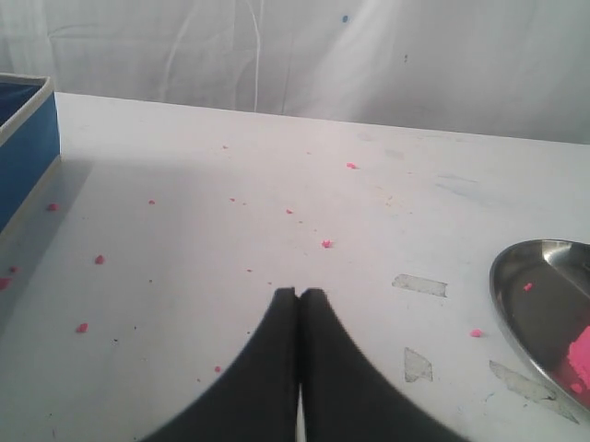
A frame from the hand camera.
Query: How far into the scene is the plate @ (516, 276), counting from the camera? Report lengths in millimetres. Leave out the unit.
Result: 443
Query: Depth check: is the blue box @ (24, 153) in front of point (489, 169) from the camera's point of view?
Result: yep
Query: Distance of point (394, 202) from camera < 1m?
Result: yep
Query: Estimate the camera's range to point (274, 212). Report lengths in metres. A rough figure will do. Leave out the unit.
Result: 0.49
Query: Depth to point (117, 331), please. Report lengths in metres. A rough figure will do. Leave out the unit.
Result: 0.33
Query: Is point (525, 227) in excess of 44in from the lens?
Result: nope
